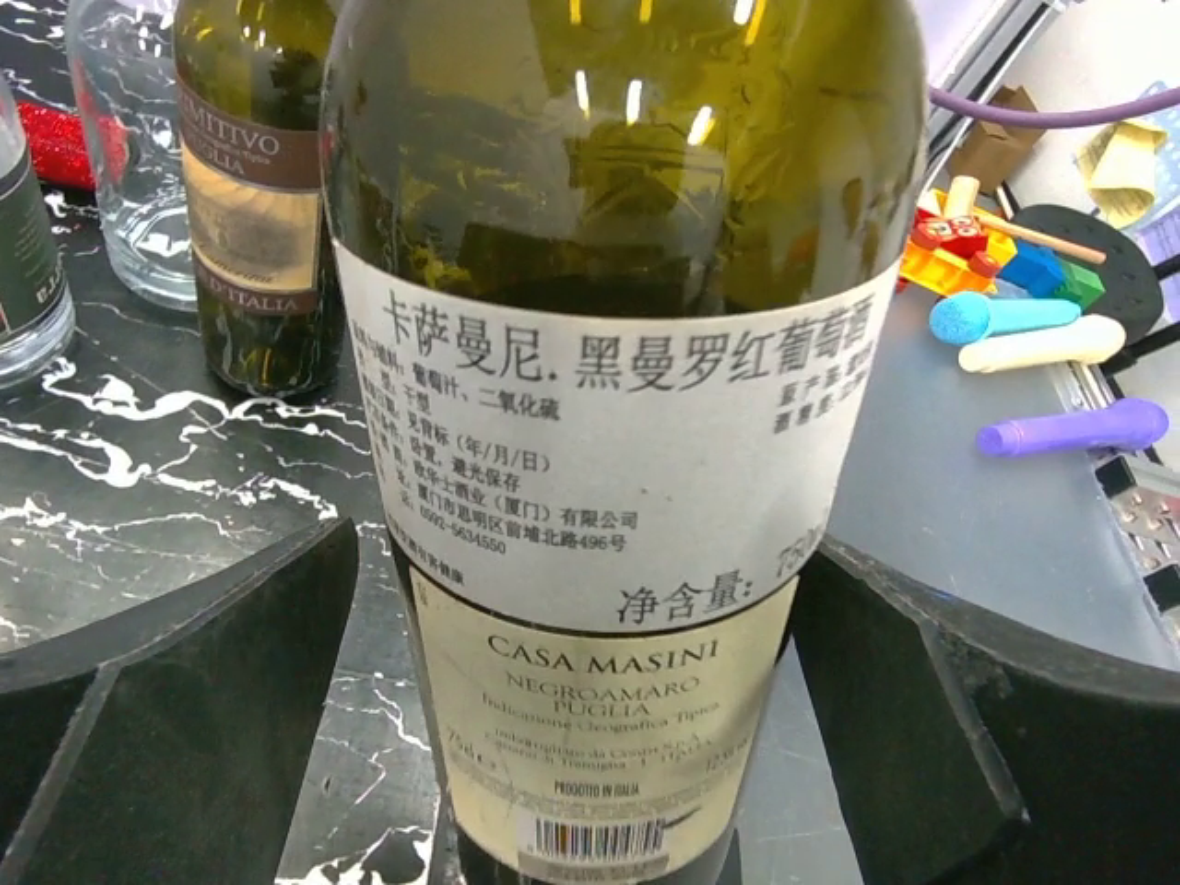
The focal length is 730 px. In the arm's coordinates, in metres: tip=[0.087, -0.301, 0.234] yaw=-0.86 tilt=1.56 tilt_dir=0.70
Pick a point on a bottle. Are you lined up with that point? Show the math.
Bottle: at (620, 220)
Spot straight below the gripper: (567, 536)
Gap right in the picture ≈ -0.022 m (measured parallel to the ground, though from here the point appears right of the landing spot)
Gap up in the picture ≈ -0.019 m (measured parallel to the ground, though from here the point appears above the landing spot)
Picture right, in the arm's axes = (cos(yaw), sin(yaw)) = (cos(-0.86), sin(-0.86)) = (0.652, -0.758)
Picture up, in the arm's axes = (-sin(yaw), cos(yaw)) = (0.758, 0.652)
Move = gap right × picture right + gap up × picture up = -0.022 × (0.652, -0.758) + (-0.019) × (0.758, 0.652) = (-0.029, 0.004) m
New position = tip + move = (0.087, -0.301) + (-0.029, 0.004) = (0.058, -0.297) m
Distance to move = √((-0.029)² + 0.004²) = 0.029 m
Lined up (within 0.02 m)? 0.029 ≥ 0.02, so no
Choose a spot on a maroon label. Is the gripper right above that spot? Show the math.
Maroon label: at (260, 155)
Spot straight below the gripper: (567, 536)
Gap right in the picture ≈ -0.108 m
Gap up in the picture ≈ 0.180 m
Picture right, in the arm's axes = (cos(yaw), sin(yaw)) = (cos(-0.86), sin(-0.86)) = (0.652, -0.758)
Picture up, in the arm's axes = (-sin(yaw), cos(yaw)) = (0.758, 0.652)
Move = gap right × picture right + gap up × picture up = -0.108 × (0.652, -0.758) + 0.180 × (0.758, 0.652) = (0.066, 0.199) m
New position = tip + move = (0.087, -0.301) + (0.066, 0.199) = (0.153, -0.102) m
Distance to move = √(0.066² + 0.199²) = 0.210 m
Lined up (within 0.02 m)? 0.210 ≥ 0.02, so no
